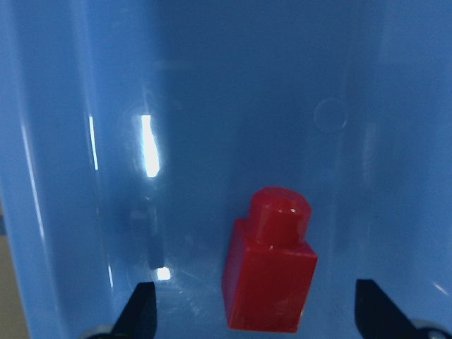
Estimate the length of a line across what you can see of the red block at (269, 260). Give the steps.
Physical size ≈ 4.0 cm
Endpoints: (228, 252), (314, 269)
Apparent size = sqrt((314 - 228)^2 + (269 - 252)^2) = 88 px
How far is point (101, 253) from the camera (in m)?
0.149
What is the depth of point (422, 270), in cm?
17.8
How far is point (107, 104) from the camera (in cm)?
13.5
